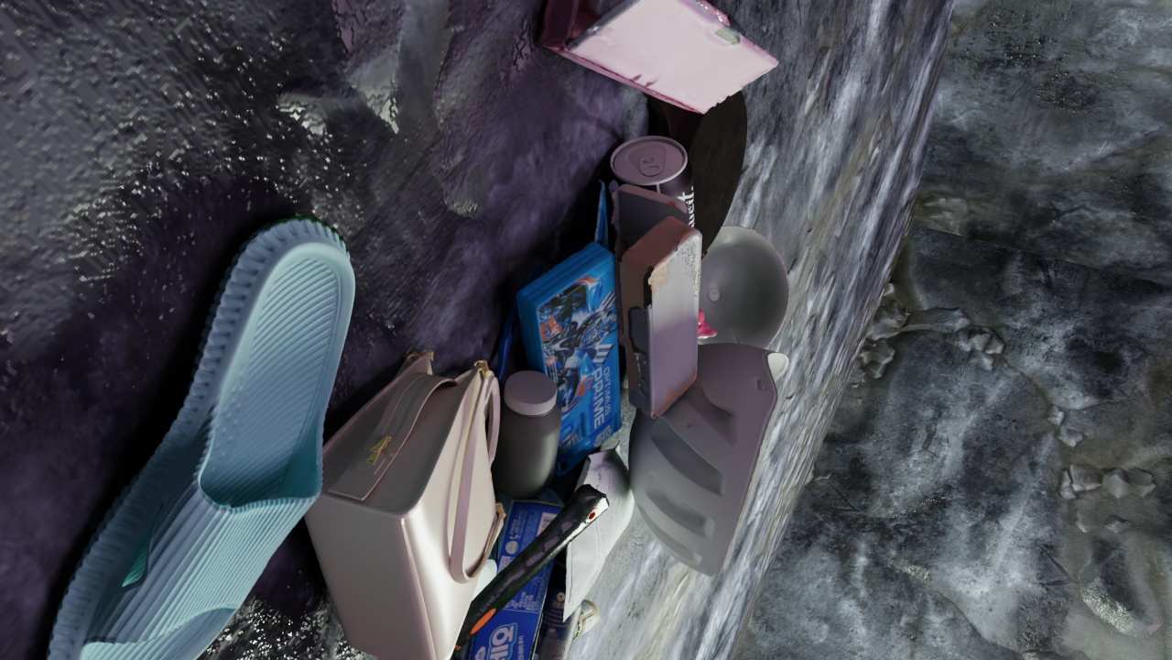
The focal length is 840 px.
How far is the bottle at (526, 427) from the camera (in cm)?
72.1
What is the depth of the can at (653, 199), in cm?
81.1
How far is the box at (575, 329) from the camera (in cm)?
78.5
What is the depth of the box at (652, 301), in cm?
77.3
